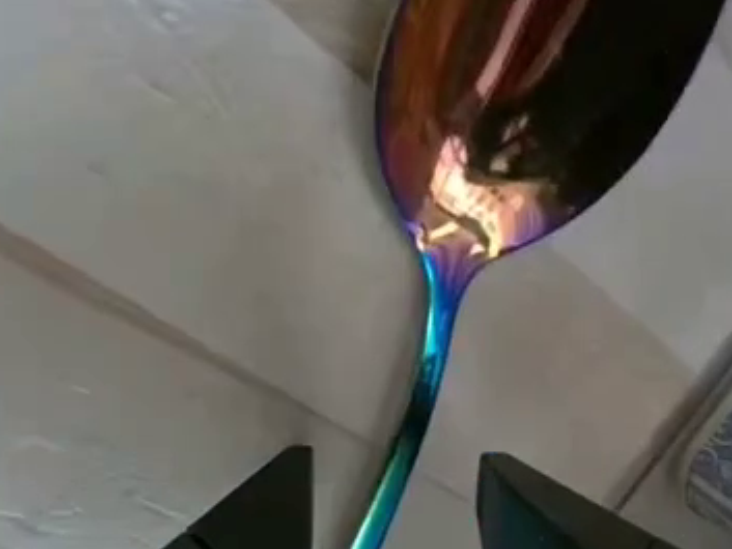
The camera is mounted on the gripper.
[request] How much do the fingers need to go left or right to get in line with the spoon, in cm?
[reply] right: 1.6
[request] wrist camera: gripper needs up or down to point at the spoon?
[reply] up
